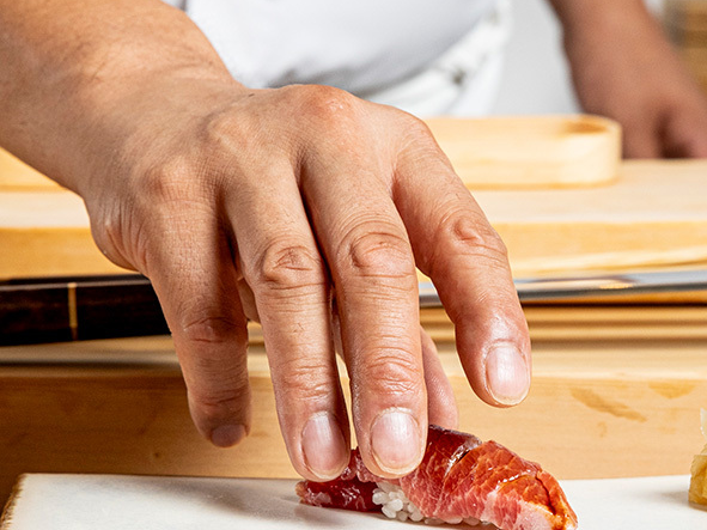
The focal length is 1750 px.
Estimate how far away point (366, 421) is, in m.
0.45
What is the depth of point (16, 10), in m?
0.55
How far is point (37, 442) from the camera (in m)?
0.56
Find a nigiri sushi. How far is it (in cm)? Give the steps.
Pixel: (456, 489)
Edges: (300, 482), (566, 499)
Span in pixels = sqrt((566 - 300)^2 + (499 - 482)^2) = 267 px
Physical span: about 7.2 cm
Depth = focal length * physical span / span in pixels = 1750 * 7.2 / 267 = 47.2 cm
